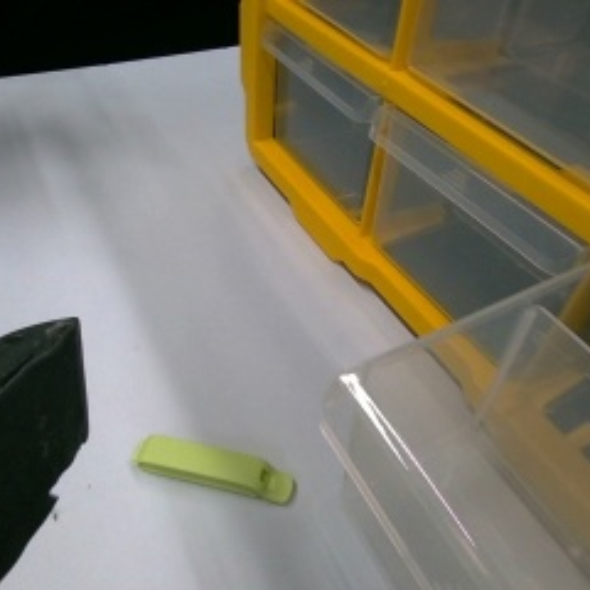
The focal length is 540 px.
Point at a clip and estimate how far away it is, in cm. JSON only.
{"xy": [215, 470], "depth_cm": 21.7}
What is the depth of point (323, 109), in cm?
31.2
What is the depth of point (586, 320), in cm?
19.2
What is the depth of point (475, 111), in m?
0.211
